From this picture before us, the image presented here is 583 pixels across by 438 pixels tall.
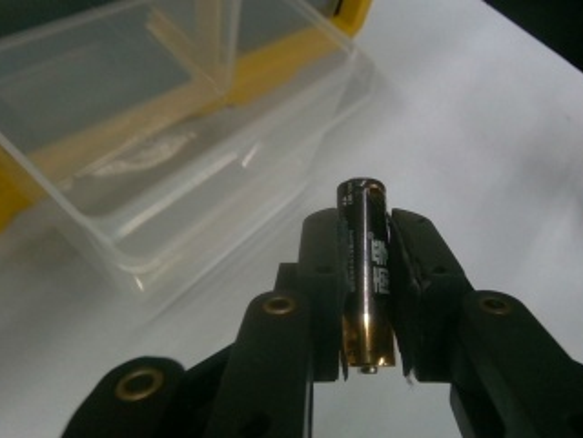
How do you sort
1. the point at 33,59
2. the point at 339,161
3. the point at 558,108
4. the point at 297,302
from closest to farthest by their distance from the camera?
the point at 297,302 < the point at 33,59 < the point at 339,161 < the point at 558,108

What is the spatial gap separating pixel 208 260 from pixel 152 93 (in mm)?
84

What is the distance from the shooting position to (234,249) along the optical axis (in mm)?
213

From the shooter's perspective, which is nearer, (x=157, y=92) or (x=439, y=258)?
(x=439, y=258)

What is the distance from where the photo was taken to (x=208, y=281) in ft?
0.664

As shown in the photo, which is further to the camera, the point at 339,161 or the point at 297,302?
the point at 339,161

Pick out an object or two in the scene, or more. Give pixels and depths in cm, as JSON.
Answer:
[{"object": "battery", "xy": [365, 265], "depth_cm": 9.4}]

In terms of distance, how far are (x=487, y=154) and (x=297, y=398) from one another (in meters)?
0.289

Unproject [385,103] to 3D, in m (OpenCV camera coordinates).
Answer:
(0.071, -0.087, 0.293)

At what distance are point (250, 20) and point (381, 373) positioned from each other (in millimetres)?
207

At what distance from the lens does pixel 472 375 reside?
63 millimetres

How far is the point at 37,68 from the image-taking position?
5.37 inches

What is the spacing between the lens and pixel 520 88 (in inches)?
13.20

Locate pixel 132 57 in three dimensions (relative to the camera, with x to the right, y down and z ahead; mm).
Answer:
(-63, -64, 162)

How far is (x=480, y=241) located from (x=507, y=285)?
0.032 m

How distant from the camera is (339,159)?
0.845ft

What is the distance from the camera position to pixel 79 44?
0.141 metres

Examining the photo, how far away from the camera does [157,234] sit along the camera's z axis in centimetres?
10.8
